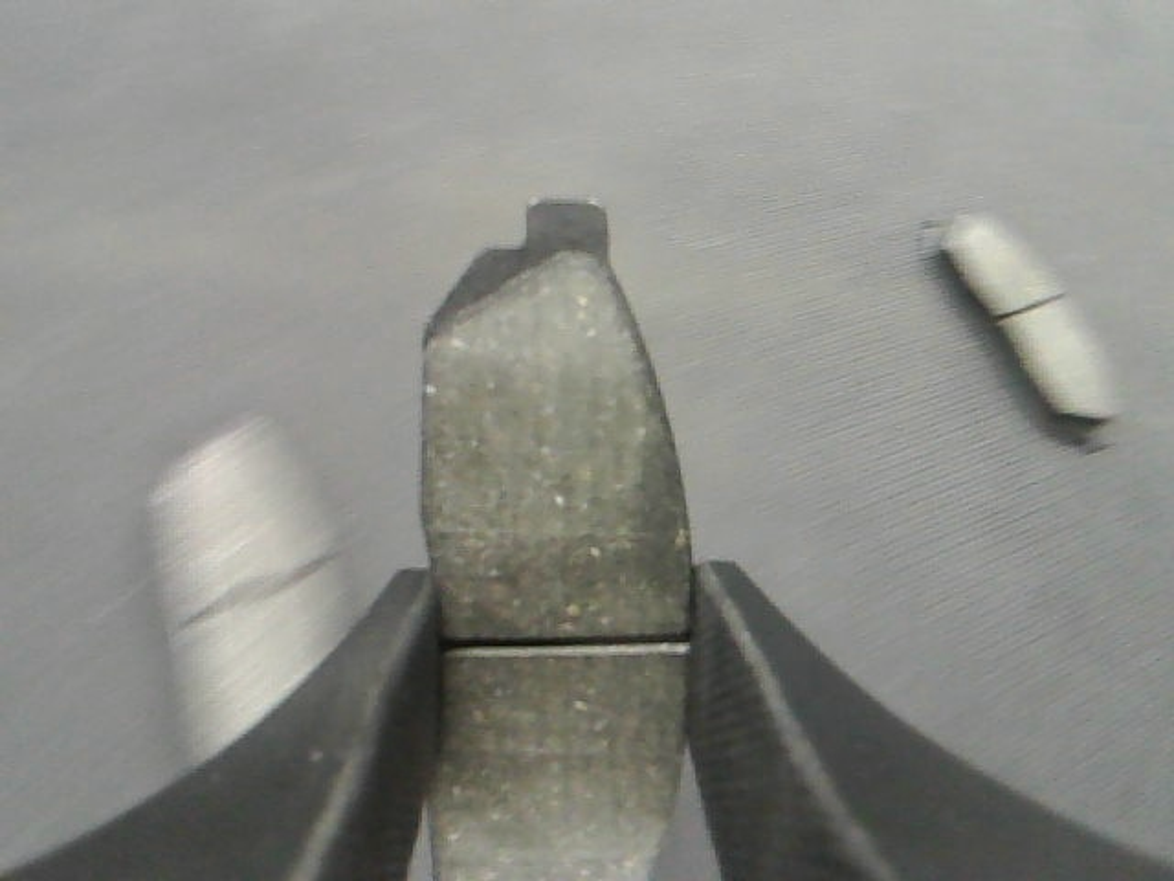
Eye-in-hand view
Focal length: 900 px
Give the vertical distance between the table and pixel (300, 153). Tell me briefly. Its height is 0.0 inches.
